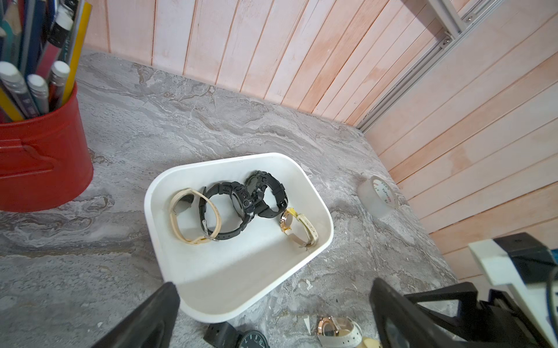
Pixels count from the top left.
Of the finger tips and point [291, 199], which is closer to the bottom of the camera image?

the finger tips

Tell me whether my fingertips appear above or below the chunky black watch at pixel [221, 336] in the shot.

above

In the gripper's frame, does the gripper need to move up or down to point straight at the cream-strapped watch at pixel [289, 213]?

down

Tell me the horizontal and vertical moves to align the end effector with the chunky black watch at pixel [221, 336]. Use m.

0.051 to the left; 0.127 down

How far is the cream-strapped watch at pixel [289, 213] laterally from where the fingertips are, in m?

0.026 to the right

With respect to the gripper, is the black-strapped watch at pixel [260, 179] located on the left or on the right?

left

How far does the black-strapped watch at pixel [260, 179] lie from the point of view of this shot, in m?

0.298

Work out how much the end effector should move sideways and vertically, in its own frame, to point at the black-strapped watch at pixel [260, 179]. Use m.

0.021 to the left; 0.048 down

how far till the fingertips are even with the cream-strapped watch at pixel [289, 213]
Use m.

0.202

